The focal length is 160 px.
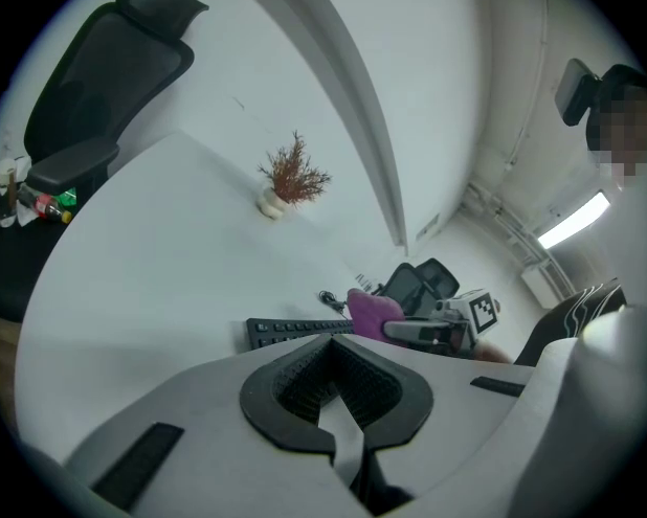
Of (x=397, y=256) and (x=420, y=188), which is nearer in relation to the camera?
(x=420, y=188)

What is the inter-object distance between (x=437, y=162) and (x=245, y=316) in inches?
69.45

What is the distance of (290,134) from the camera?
64.1 centimetres

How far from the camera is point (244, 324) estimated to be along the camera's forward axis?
18.2 centimetres

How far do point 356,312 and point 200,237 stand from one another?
0.288 meters

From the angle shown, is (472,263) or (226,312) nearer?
(226,312)

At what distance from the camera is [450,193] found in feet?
5.817

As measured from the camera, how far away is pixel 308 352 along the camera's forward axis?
0.268 feet

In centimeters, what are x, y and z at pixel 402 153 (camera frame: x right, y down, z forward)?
(52.9, -71.2, 87.8)

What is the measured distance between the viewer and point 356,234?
1635 millimetres

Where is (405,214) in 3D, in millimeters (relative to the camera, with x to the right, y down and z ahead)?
(866, -476, 1523)

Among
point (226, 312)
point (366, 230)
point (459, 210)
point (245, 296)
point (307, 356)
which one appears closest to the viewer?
point (307, 356)

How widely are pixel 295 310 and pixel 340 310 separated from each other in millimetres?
178

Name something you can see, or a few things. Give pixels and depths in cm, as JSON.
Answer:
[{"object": "cloth", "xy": [372, 308], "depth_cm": 25.4}, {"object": "keyboard", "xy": [292, 330], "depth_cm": 21.0}]

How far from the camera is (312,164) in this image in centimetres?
82.6

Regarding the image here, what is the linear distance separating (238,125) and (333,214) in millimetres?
874

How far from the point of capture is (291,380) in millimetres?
63

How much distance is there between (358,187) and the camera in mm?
1140
